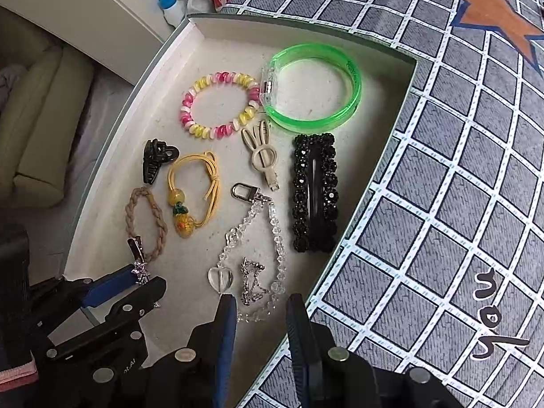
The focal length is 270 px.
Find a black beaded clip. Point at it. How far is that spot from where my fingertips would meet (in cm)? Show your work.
Where the fingertips would meet: at (261, 310), depth: about 12.9 cm
Black beaded clip: at (314, 211), depth: about 17.1 cm
Forward = object depth - fingertip depth = 17.1 - 12.9 = 4.2 cm
Right of the fingertips: about 3.4 cm
Down from the fingertips: about -5.1 cm
Total distance = sqrt(forward^2 + right^2 + down^2) = sqrt(4.2^2 + 3.4^2 + (-5.1)^2) = 7.4 cm
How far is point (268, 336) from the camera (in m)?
0.18
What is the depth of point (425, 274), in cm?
15.5
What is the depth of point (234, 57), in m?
0.21
